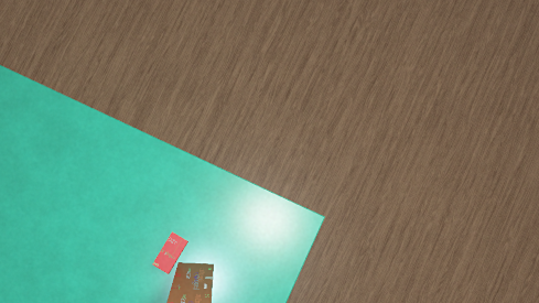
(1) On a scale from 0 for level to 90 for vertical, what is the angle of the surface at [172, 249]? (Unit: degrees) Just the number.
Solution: 0
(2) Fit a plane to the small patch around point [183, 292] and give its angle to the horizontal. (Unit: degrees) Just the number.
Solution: 75
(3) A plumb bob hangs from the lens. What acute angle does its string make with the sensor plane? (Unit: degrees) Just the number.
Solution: 79
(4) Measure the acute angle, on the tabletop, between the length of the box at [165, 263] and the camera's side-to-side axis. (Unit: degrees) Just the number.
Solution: 60
